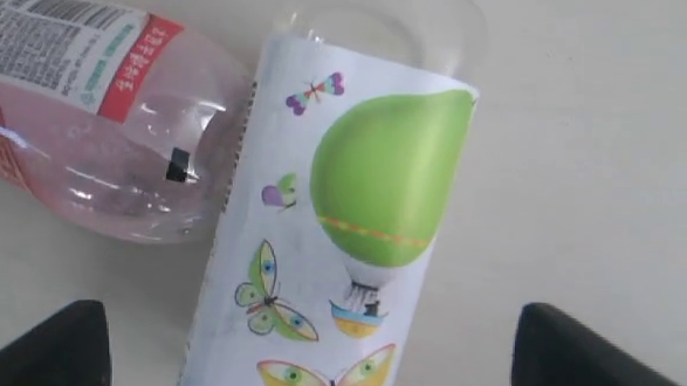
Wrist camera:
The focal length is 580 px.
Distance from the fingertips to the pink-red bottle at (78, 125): 8.7 cm.
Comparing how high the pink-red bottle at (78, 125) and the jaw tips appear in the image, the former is higher.
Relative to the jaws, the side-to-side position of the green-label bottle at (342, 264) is 0.7 cm right.
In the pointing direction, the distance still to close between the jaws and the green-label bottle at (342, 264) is 3.2 cm.
